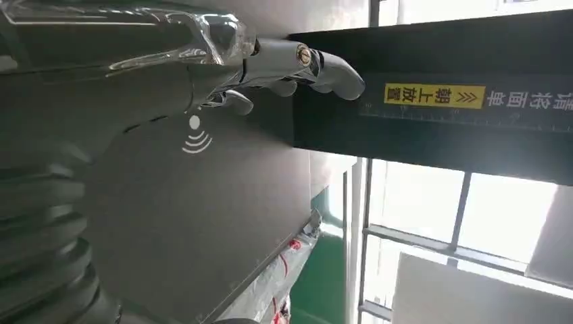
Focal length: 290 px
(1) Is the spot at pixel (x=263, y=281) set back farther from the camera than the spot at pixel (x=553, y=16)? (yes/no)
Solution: Yes.
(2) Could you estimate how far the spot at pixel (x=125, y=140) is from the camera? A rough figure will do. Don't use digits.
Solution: Twenty centimetres.
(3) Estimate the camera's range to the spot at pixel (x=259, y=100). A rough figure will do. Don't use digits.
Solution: Thirty-four centimetres.
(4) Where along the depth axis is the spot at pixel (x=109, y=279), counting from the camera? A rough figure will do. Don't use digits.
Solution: Nineteen centimetres.
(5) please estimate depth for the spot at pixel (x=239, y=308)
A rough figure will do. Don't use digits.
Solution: Thirty-five centimetres.
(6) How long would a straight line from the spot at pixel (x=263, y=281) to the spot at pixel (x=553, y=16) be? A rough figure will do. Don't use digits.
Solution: Forty-one centimetres.
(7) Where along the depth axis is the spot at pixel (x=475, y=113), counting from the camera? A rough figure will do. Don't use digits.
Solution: Twenty-eight centimetres.
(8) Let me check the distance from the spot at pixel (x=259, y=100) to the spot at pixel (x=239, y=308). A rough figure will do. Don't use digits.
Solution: Twenty-five centimetres.
